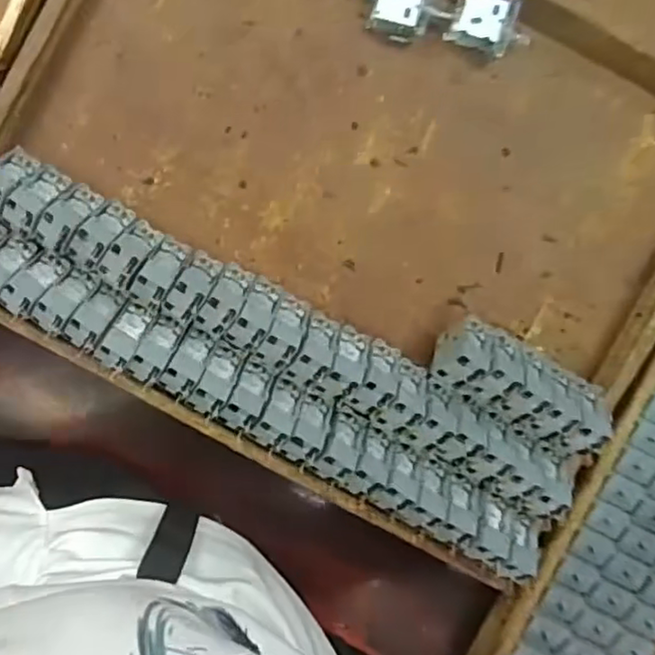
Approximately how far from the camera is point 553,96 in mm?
487

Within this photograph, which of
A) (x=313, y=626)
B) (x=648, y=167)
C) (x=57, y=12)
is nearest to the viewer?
(x=57, y=12)

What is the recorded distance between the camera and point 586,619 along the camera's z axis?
52.7cm

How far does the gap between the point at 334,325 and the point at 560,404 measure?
0.527ft

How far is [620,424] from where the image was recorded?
0.529m

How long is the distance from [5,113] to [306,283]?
25.4 centimetres

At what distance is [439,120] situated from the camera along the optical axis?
47.8 centimetres

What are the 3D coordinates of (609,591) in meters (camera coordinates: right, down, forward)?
(0.202, 0.195, 0.532)

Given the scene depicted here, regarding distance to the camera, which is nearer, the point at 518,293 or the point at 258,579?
the point at 258,579

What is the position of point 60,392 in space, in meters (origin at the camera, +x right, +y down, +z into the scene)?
(-0.217, 0.052, 0.473)

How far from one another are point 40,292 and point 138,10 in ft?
0.724

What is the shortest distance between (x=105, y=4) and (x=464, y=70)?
10.61 inches

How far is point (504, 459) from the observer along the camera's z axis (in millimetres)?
469

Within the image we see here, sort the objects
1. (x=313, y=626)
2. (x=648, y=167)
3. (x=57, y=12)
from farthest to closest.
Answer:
(x=648, y=167) → (x=313, y=626) → (x=57, y=12)

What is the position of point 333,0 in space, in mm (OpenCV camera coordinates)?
(2, -244, 453)

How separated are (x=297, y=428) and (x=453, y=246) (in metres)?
0.185

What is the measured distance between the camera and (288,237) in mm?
471

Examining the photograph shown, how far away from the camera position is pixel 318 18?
451 millimetres

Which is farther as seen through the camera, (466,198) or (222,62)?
(466,198)

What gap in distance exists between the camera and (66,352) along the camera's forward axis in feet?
1.357

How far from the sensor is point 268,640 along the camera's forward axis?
0.338 m

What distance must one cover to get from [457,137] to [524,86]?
0.195 feet
